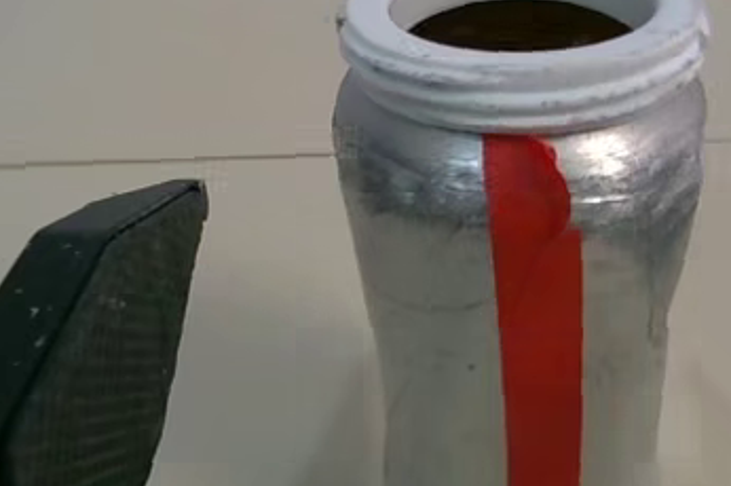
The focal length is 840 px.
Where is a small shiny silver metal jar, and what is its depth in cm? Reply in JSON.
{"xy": [537, 178], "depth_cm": 8.4}
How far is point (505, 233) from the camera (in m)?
0.086
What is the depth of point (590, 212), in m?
0.086
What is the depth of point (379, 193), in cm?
9.1
